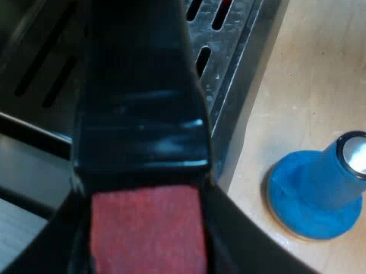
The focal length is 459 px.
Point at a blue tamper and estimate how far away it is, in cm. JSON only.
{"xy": [316, 194], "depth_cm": 23.5}
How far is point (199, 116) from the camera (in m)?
0.083
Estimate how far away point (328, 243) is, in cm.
25.6
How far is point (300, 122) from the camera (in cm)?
29.1
